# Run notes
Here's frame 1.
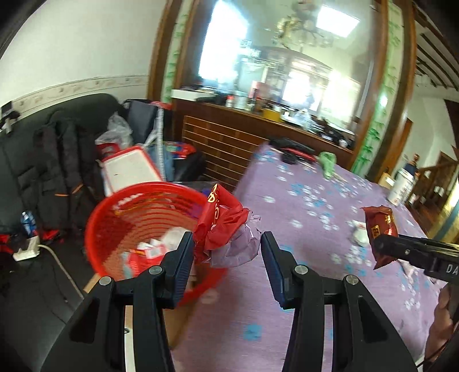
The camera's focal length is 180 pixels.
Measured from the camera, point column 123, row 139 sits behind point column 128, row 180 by 149 millimeters.
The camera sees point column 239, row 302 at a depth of 185 millimeters.
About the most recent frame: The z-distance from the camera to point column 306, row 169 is 618 millimeters.
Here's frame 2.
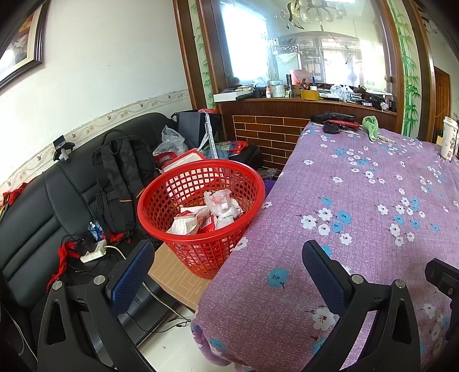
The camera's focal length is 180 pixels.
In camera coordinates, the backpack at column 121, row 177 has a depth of 688 millimeters.
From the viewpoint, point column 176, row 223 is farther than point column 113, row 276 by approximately 224 millimeters.
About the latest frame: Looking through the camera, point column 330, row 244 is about 190 millimeters away.
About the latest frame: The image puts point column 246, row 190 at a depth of 333 millimeters.
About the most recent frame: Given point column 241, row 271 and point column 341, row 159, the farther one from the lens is point column 341, row 159.
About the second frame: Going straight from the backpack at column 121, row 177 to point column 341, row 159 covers 829 millimeters.
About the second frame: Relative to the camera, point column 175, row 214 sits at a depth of 358 millimeters.
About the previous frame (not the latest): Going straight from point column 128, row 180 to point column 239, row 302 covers 665 millimeters.
